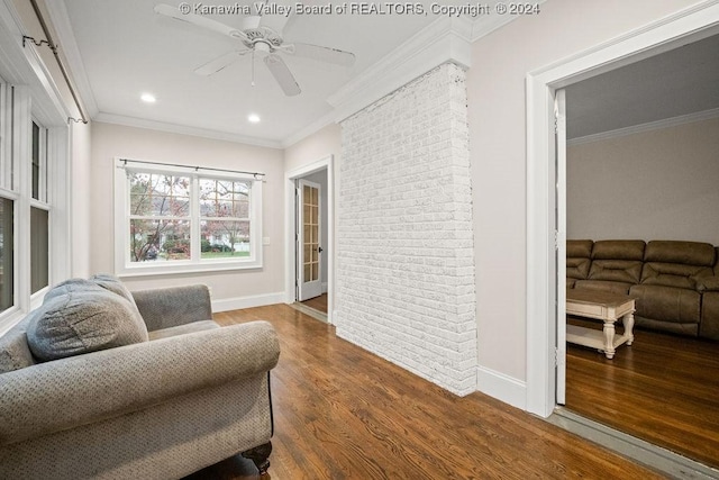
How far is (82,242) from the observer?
11.3 ft

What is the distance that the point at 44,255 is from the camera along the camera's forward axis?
260 cm

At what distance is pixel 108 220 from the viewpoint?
419 cm

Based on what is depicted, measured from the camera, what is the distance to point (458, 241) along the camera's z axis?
8.01ft

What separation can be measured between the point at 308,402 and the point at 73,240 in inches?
98.7

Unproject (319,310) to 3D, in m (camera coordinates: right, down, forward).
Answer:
(-0.60, 1.07, 5.02)

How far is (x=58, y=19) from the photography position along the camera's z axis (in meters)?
2.28

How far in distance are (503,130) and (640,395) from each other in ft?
6.77

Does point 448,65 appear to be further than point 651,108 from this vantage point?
No

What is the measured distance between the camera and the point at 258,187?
17.4 feet

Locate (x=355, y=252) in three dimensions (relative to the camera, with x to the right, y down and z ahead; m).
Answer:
(-0.04, 0.13, 3.53)

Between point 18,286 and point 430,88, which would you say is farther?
point 430,88

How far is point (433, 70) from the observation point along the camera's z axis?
2590mm

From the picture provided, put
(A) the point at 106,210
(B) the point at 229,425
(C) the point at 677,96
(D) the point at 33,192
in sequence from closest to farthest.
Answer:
1. (B) the point at 229,425
2. (D) the point at 33,192
3. (C) the point at 677,96
4. (A) the point at 106,210

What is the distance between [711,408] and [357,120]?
11.5 ft

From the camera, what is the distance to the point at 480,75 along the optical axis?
2.46 m

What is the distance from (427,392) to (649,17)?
253 cm

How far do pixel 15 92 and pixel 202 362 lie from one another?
2007 millimetres

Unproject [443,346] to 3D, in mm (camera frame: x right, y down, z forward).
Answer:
(631, 804, 2500)

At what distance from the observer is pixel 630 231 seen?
15.2ft

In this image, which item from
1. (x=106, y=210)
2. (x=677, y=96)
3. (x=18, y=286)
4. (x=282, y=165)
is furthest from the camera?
(x=282, y=165)

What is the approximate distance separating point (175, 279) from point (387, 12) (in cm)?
418

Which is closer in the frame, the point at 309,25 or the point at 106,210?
the point at 309,25
